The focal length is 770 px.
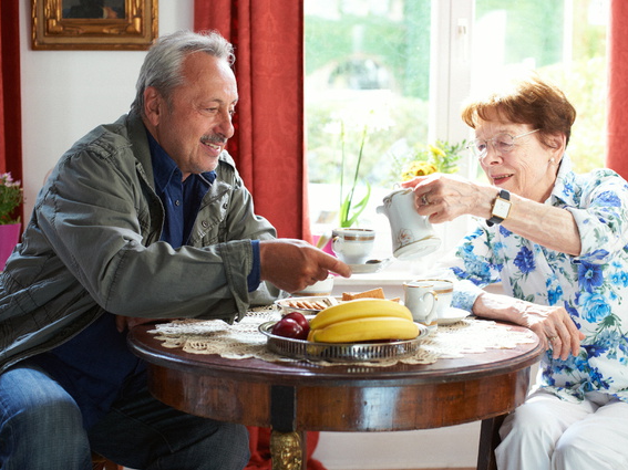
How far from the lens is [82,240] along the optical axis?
163 cm

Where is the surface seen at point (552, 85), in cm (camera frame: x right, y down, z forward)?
(66, -42, 214)

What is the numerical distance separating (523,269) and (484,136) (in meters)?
0.39

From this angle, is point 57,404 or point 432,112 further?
point 432,112

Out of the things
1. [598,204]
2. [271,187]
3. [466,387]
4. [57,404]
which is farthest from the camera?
[271,187]

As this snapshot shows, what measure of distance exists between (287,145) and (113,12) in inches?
32.9

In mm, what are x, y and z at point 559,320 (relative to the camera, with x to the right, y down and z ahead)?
(588, 204, 1838)

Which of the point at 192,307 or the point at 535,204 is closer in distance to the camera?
the point at 192,307

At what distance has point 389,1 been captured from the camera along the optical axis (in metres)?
3.26

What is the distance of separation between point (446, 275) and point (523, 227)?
1.20ft

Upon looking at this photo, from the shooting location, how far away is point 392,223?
1.82 m

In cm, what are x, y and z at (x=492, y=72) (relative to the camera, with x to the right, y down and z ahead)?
(78, -71, 335)

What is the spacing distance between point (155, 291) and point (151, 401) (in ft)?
1.76

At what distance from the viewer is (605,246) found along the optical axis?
187cm

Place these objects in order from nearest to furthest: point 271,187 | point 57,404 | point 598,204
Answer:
point 57,404
point 598,204
point 271,187

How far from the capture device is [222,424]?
6.47 feet

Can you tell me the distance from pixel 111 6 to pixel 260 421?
83.2 inches

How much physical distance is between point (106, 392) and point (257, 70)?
149 centimetres

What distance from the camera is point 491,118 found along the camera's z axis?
2.15 m

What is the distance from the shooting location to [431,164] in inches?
116

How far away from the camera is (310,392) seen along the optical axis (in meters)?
1.35

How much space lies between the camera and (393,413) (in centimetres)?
136

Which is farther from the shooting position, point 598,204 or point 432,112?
point 432,112
